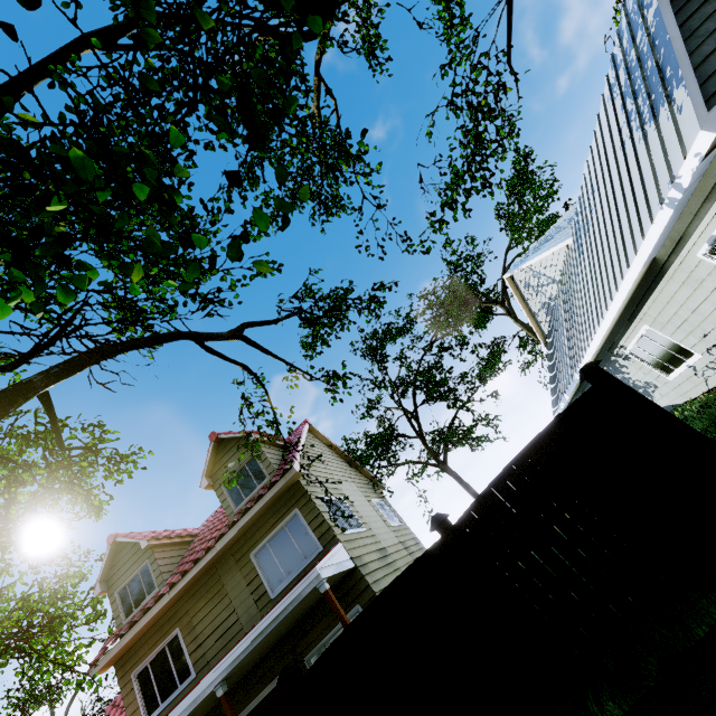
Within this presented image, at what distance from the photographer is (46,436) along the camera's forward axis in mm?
7539

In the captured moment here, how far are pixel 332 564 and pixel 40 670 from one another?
45.7 feet

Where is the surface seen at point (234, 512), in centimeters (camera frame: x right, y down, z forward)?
(-392, 491, 1135)

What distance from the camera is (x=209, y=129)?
690 cm

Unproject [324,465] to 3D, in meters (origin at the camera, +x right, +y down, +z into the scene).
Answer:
(-1.30, 4.24, 14.05)

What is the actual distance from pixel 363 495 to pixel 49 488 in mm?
10413

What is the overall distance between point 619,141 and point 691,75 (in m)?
2.85

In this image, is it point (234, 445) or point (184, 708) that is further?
point (234, 445)

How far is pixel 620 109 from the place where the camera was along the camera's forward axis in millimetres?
7887

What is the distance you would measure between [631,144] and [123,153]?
9.19 m

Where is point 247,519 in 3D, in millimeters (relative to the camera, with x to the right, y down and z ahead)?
(-3254, 4773, 10570)

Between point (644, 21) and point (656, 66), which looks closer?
point (656, 66)

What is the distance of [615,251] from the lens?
27.7 ft

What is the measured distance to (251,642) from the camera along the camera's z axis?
787cm

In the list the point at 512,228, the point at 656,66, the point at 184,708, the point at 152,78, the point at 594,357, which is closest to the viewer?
the point at 152,78

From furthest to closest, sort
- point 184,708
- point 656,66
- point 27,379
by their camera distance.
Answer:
point 184,708 > point 656,66 > point 27,379

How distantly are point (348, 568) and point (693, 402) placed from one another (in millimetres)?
10636

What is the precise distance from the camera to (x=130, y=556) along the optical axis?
39.9ft

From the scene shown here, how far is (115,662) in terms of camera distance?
11.0 metres

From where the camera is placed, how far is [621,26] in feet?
24.9

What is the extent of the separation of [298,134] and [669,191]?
7.85 meters

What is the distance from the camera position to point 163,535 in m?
12.4
